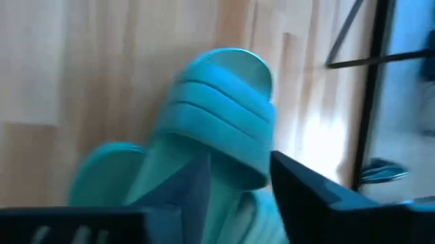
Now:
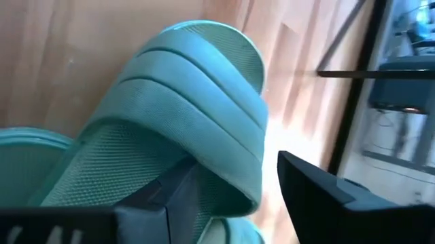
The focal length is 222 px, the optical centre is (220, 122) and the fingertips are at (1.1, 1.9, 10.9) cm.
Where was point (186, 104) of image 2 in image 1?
[211, 116]
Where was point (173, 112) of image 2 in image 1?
[203, 123]
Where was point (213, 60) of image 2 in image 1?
[227, 83]
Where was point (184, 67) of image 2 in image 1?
[207, 91]
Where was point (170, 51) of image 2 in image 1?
[194, 80]
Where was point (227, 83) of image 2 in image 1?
[239, 97]
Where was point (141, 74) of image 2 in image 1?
[179, 100]
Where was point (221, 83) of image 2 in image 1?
[235, 98]
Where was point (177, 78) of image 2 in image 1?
[203, 100]
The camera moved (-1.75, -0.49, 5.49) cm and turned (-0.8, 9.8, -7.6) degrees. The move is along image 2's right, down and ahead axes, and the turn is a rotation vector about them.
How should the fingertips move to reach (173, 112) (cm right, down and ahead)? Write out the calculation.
Same point in image 1: (203, 123)
Lens distortion: small
With the camera's turn undone = (203, 123) rotated by (0.8, -9.8, 7.6) degrees = (164, 115)
Parallax in x = 164 - 173 = -9 px, too small to triangulate
Depth by eye ≈ 9.4 cm
Right of the camera = (x - centre x) × depth / focal length = (173 - 220) × 9.4 / 222 = -2.0 cm
Down from the camera = (y - centre y) × depth / focal length = (112 - 122) × 9.4 / 222 = -0.4 cm
From the fingertips = (right, down, depth) - fingertips = (-2.0, -0.4, 9.4) - (1.1, 1.9, 10.9) = (-3.1, -2.3, -1.5) cm
Between the fingers? no
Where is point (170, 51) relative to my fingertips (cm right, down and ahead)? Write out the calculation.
Same point in image 1: (194, 80)
Lens distortion: small
With the camera's turn undone = (194, 80) rotated by (0.8, -9.8, 7.6) degrees = (161, 70)
Parallax in y = 70 - 51 = 19 px
Pixels from centre = 70 - 122 = -52 px
Depth = (focal length × move down - pixels from centre × move ahead) / parallax = (222 × (-0.49) - (-52) × 5.49) / 19 = (-108.78 - (-285.48)) / 19 = 176.7 / 19 = 9.3 cm
Right of the camera = (x - centre x) × depth / focal length = (170 - 220) × 9.3 / 222 = -2.1 cm
Down from the camera = (y - centre y) × depth / focal length = (51 - 122) × 9.3 / 222 = -3.0 cm
From the fingertips = (right, down, depth) - fingertips = (-2.1, -3.0, 9.3) - (1.1, 1.9, 10.9) = (-3.2, -4.9, -1.6) cm
Between the fingers? no
